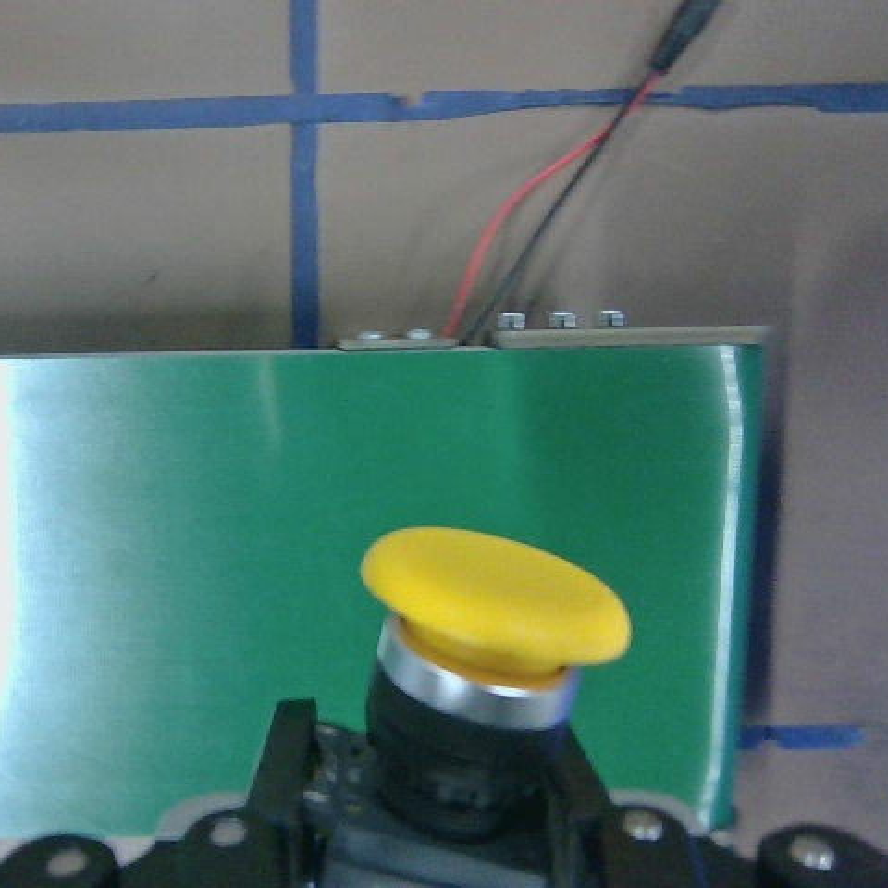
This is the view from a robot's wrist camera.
Operator: Give an estimate of the overall length of the yellow cap seen at x=493, y=609. I need it in centimetres. Round it.
Robot: 4
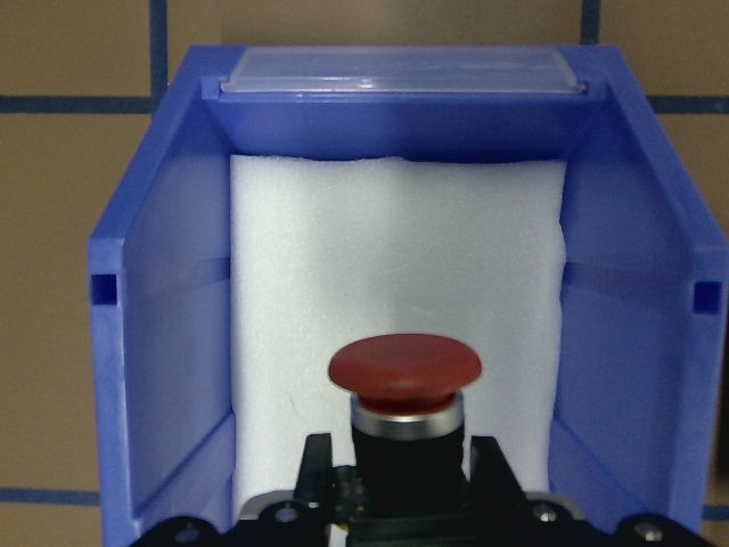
Operator: Give an estimate of the overall length of the red-capped button seen at x=399, y=373. I need it in centimetres. Round it.
Robot: 4
